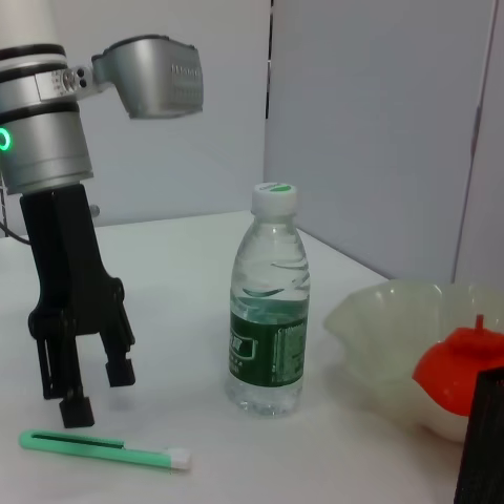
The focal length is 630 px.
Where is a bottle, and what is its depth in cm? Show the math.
Position in the image: (271, 305)
Edge pixels: (260, 413), (278, 184)
Apparent size = √((278 - 260)² + (413 - 184)²) = 230 px
Physical size ≈ 18.1 cm
Depth = focal length × physical size / apparent size = 630 × 18.1 / 230 = 49.6 cm
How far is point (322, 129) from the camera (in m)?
0.858
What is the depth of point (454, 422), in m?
0.438
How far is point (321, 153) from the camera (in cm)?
86.9
